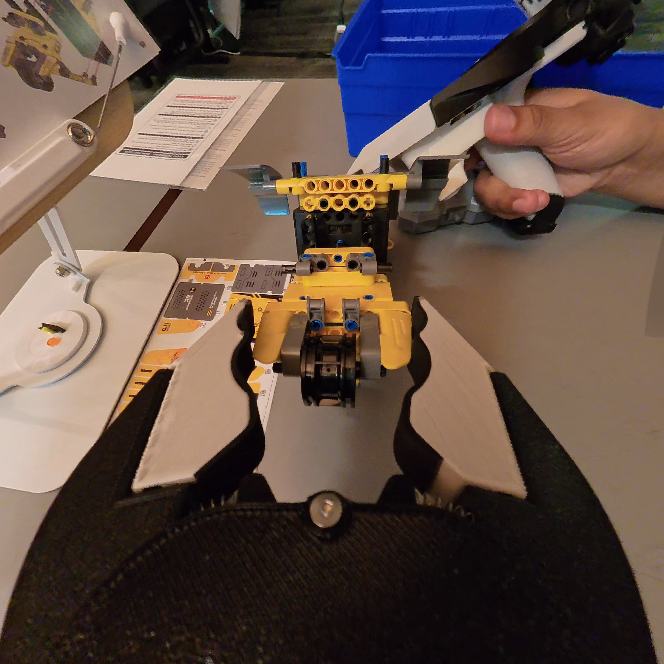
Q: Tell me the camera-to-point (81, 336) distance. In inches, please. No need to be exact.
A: 10 in
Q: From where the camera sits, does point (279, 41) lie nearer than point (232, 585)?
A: no
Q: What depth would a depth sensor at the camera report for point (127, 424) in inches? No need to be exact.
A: 3 in
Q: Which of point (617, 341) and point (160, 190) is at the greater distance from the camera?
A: point (160, 190)
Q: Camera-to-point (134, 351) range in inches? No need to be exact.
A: 10 in
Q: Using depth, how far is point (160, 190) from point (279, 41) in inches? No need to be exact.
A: 118 in
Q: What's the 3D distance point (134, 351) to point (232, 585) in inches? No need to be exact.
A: 10 in
